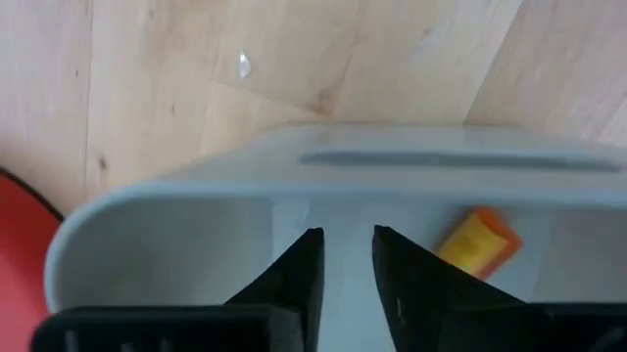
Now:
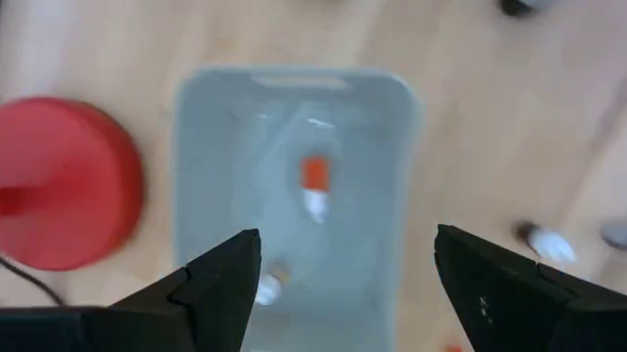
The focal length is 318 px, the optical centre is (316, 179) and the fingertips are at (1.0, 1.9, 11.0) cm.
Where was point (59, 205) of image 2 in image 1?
out of view
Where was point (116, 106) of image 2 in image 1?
[34, 152]
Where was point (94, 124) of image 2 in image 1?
out of view
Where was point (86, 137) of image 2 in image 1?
out of view
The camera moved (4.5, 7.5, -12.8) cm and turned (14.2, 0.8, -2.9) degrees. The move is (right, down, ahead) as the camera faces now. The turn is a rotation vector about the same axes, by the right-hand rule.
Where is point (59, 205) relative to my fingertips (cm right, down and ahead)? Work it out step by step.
In image 1: out of view, so can't triangulate
Depth by eye ≈ 23.9 cm
Right of the camera ≈ -19.6 cm
Down from the camera ≈ 2.0 cm
From the fingertips = (right, down, depth) − fingertips = (-19.6, 2.0, 23.9) − (1.0, 1.9, 11.0) = (-20.6, 0.1, 12.9) cm
Would the fingertips close on that exact spot? no
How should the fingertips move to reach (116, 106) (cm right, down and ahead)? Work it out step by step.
In image 1: (34, 152)
Lens distortion: small
Without the rotation = (34, 152) rotated by (-14.2, -0.8, 2.9) degrees = (25, 217)
Shift in y = 217 − 106 = 111 px
Pixels from centre = 217 − 179 = 38 px
Depth = (focal length × move down − pixels from centre × move ahead) ÷ shift = (318 × 7.5 − 38 × (-12.8)) ÷ 111 = (2385 − (-486.4)) ÷ 111 = 2871.4 ÷ 111 = 25.9 cm
Right of the camera ≈ -16.5 cm
Down from the camera ≈ -6.1 cm
From the fingertips = (right, down, depth) − fingertips = (-16.5, -6.1, 25.9) − (1.0, 1.9, 11.0) = (-17.5, -8.0, 14.9) cm
Would the fingertips close on that exact spot? no
